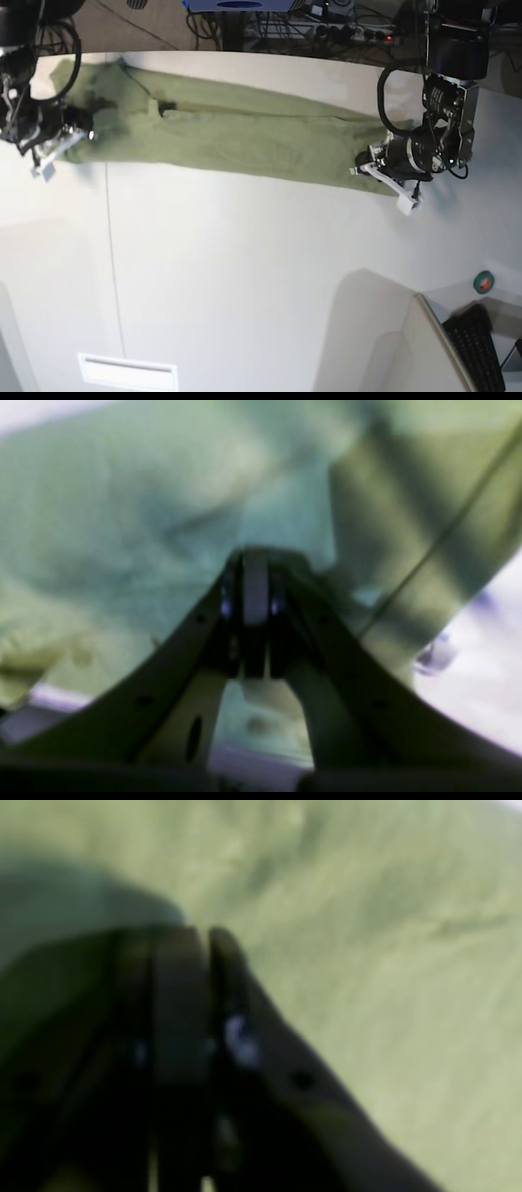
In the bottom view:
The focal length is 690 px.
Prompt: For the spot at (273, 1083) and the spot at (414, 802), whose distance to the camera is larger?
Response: The spot at (414, 802) sits farther back.

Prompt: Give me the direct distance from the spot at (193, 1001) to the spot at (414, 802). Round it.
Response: I get 7 cm.

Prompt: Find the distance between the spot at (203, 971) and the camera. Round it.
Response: I'd say 10 cm.

